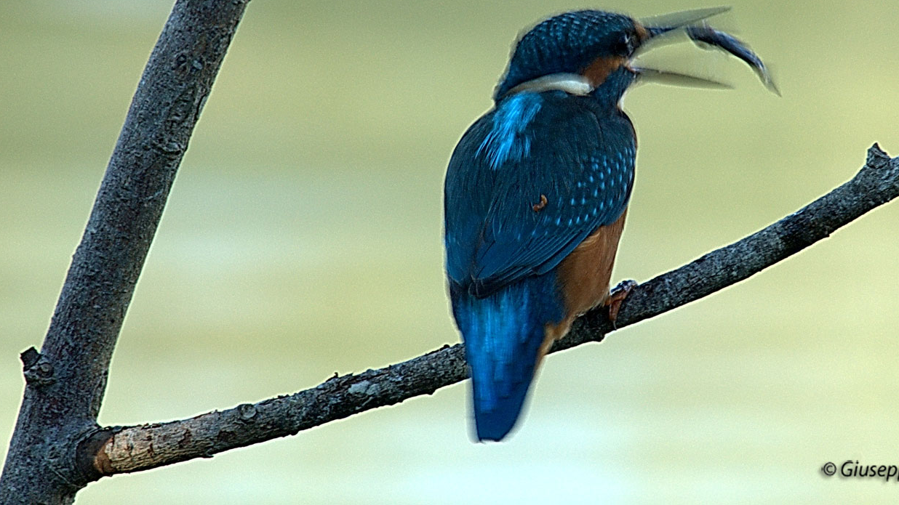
How broad is the kingfisher? 5.5 cm
Work out how far the kingfisher is from the camera's viewpoint. 49.4 cm
